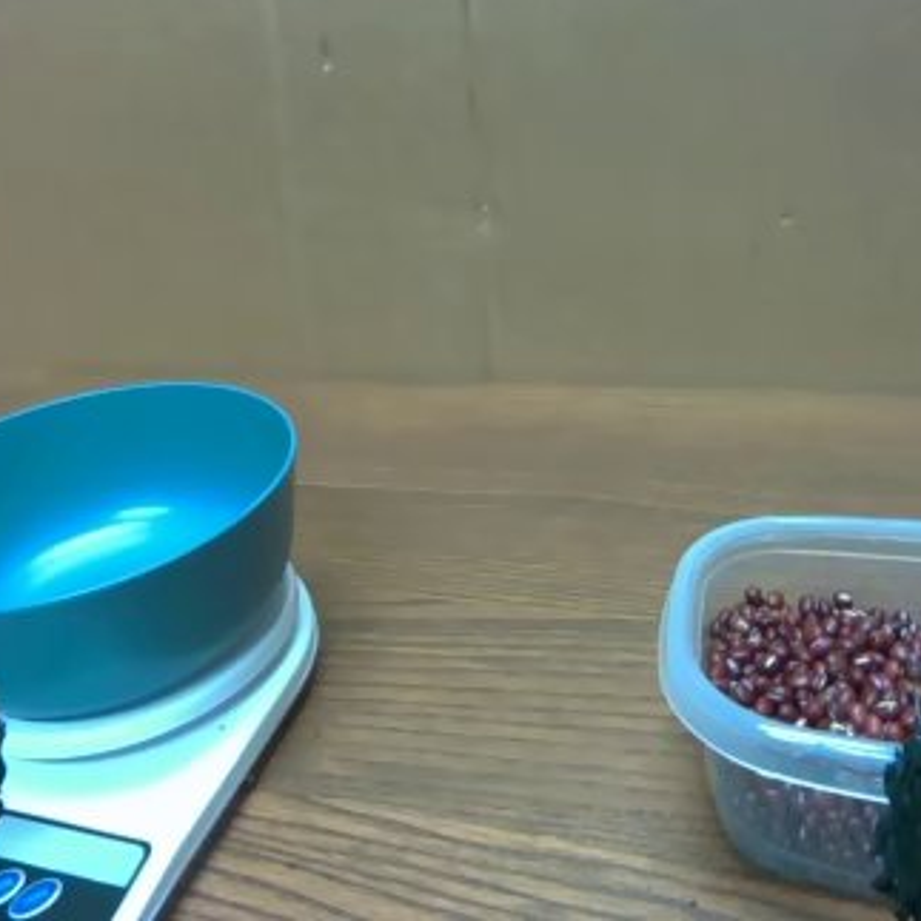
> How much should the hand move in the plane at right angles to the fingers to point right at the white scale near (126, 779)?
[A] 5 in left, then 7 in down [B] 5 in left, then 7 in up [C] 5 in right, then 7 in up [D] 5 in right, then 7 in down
A
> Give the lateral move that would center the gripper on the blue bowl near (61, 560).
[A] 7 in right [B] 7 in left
B
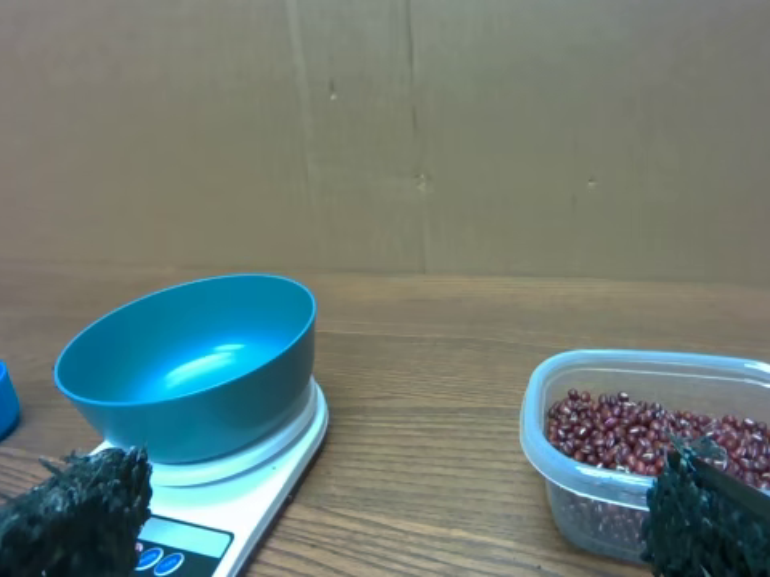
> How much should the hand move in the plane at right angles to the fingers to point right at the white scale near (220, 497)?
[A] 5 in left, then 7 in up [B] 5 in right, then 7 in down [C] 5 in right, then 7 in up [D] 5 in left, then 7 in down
D
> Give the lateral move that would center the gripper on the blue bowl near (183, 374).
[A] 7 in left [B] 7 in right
A
